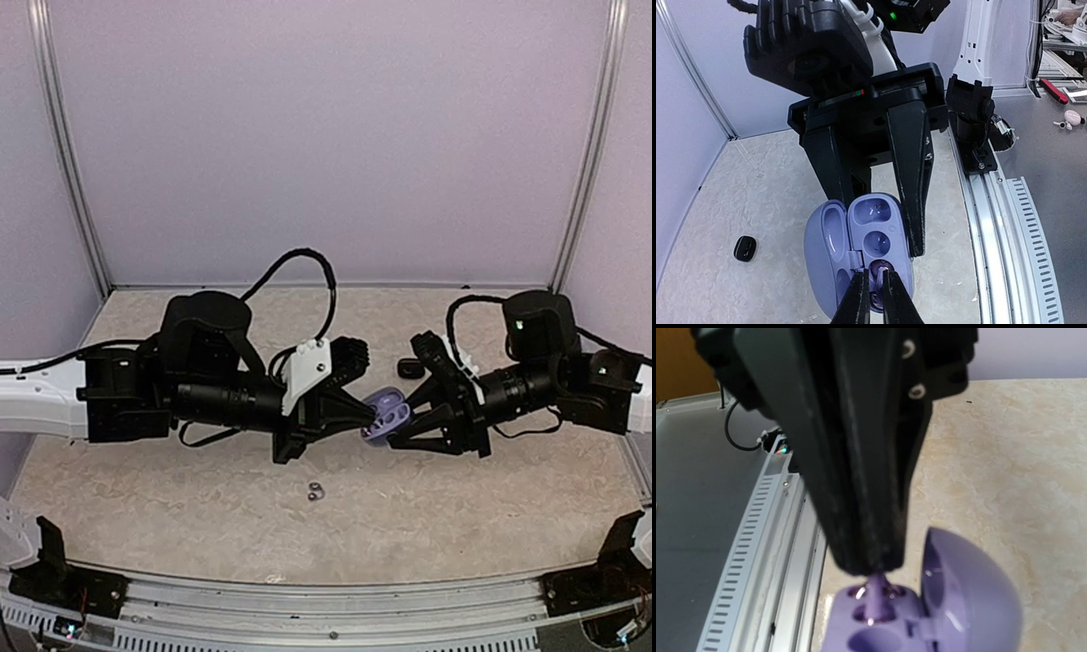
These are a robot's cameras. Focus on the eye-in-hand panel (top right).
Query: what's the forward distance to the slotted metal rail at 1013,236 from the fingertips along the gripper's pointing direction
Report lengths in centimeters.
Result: 17.6 cm
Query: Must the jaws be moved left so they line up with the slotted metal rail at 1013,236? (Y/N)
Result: N
